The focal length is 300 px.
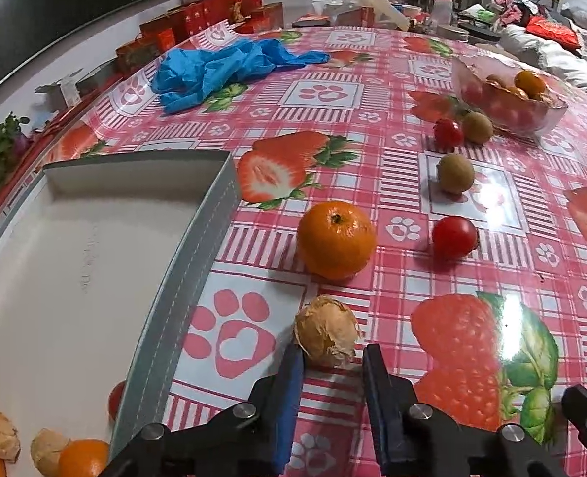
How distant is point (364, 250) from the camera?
0.133 m

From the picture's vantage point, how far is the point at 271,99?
281 millimetres

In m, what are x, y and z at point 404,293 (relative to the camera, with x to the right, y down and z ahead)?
(0.054, 0.026, 0.139)

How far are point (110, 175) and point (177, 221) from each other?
0.079 meters

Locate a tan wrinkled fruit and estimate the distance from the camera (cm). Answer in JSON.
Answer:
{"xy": [327, 337], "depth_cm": 10.7}

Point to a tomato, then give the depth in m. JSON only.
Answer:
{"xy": [455, 237], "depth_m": 0.136}

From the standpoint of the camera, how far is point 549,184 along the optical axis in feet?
0.590

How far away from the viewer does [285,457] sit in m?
0.064

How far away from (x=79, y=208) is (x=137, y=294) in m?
0.123

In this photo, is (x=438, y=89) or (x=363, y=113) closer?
(x=363, y=113)

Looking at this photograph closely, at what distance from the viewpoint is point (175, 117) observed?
28.9cm

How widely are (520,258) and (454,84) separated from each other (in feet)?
0.629

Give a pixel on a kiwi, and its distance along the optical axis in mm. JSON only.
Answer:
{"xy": [455, 173], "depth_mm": 164}

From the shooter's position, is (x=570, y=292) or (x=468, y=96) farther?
(x=468, y=96)

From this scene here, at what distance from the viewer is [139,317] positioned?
0.470 feet

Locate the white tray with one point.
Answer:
[59, 258]

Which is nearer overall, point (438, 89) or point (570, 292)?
point (570, 292)

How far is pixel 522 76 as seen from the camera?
0.715 feet

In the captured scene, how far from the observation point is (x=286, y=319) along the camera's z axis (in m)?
0.138

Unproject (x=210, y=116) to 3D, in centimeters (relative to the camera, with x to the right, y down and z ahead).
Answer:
(-8.3, -12.0, 27.5)

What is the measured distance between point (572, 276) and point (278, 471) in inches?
7.62
